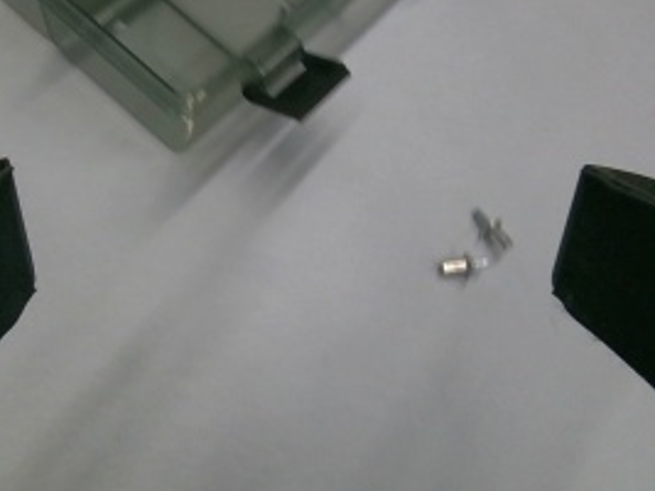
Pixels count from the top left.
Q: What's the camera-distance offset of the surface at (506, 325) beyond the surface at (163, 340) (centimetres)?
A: 3.8 centimetres.
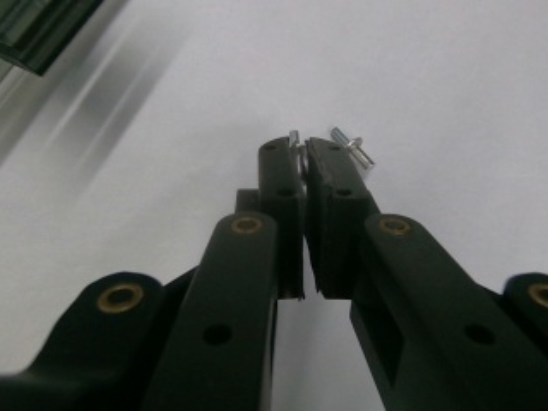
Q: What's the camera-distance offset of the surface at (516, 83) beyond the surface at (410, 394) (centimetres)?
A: 8.2 centimetres.
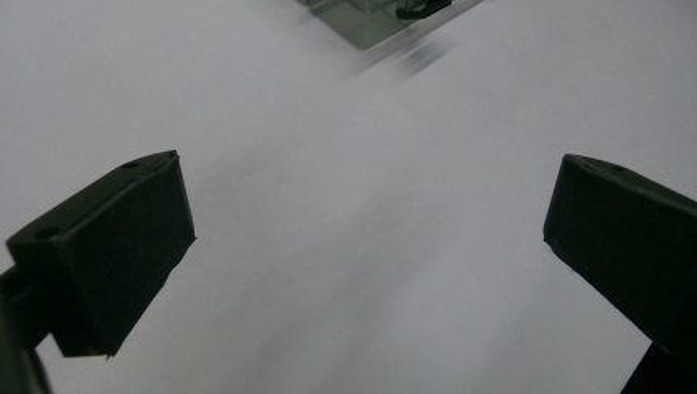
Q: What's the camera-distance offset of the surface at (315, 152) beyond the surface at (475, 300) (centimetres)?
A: 3.8 centimetres.
